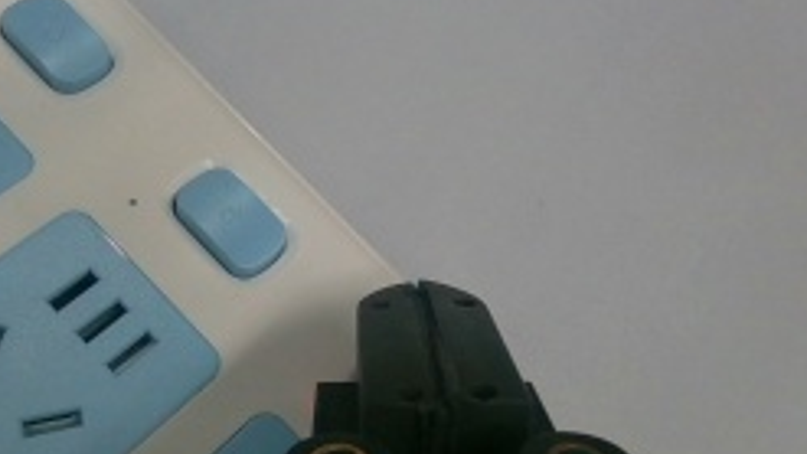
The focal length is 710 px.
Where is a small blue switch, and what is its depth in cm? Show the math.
Location: (44, 27)
Endpoints: (20, 1), (94, 84)
Span in pixels = sqrt((94 - 20)^2 + (84 - 1)^2) = 111 px
True span: about 1.9 cm
Depth = focal length * true span / span in pixels = 710 * 1.9 / 111 = 12.2 cm
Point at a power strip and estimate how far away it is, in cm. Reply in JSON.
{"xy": [73, 279], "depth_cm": 10.4}
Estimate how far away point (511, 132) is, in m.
0.170
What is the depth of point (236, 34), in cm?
16.0
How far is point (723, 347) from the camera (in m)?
0.165
